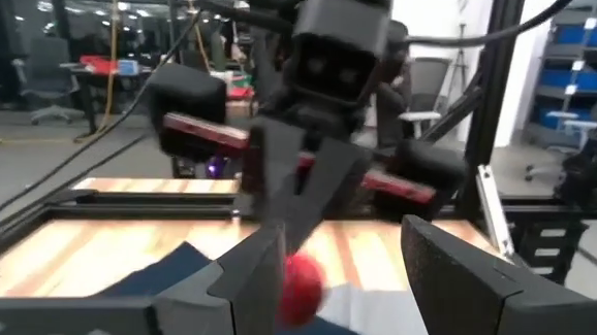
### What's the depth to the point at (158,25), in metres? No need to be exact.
That's 3.8 m.

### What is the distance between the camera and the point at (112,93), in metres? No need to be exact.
3.6 m, roughly.

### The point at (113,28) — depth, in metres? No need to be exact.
Approximately 3.8 m.

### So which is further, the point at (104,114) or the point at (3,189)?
The point at (104,114) is deeper.

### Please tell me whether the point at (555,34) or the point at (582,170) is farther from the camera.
Probably the point at (555,34).

